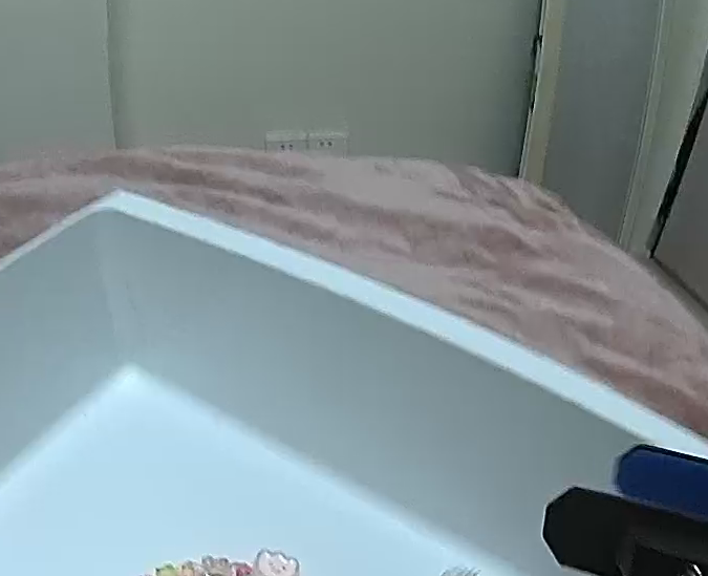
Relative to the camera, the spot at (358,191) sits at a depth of 50cm.
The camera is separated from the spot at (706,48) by 140cm.
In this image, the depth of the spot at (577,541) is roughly 12cm.
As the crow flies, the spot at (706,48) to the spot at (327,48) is 99cm.
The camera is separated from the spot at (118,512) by 25cm.
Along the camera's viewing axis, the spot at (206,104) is 113cm out.
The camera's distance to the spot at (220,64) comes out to 110cm.
